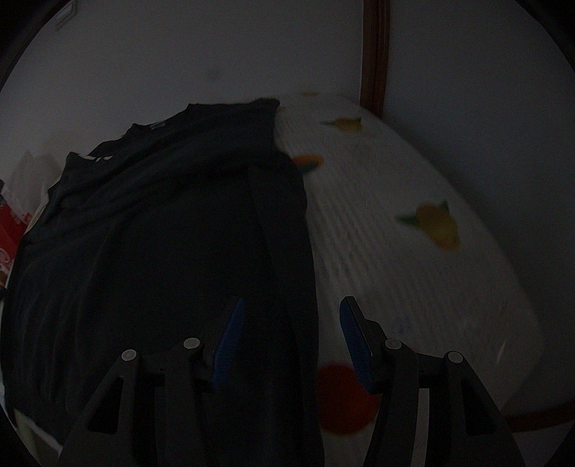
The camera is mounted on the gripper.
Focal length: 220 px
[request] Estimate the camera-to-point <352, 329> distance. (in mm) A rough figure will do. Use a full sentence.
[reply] Along the camera's viewing axis, point <352, 329> is 92 mm out.
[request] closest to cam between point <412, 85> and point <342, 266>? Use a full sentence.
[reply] Of point <412, 85> and point <342, 266>, the shallower in depth is point <342, 266>.
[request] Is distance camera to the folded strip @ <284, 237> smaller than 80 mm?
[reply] no
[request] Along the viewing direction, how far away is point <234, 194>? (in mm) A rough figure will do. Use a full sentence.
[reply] Point <234, 194> sits 204 mm from the camera.
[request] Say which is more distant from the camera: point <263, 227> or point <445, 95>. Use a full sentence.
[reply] Comparing point <263, 227> with point <445, 95>, the object at greater depth is point <445, 95>.
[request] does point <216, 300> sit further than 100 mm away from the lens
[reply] yes
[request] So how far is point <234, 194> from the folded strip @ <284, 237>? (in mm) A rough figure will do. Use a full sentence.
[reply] Going straight from point <234, 194> to the folded strip @ <284, 237> covers 74 mm.
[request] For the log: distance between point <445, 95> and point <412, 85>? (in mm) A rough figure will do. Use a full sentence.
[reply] As the crow flies, point <445, 95> to point <412, 85> is 108 mm.
